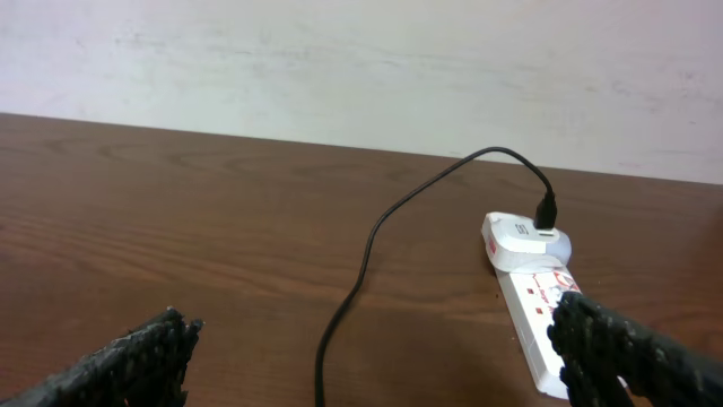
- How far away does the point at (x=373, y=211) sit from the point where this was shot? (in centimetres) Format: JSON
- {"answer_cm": 45.6}
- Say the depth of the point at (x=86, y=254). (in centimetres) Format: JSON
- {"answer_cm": 35.5}
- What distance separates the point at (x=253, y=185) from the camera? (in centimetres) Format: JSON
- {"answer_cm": 49.3}
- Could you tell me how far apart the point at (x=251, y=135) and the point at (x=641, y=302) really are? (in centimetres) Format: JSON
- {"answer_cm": 57.7}
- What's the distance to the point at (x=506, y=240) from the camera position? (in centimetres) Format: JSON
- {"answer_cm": 32.8}
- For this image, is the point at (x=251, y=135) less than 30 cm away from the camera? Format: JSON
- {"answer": false}
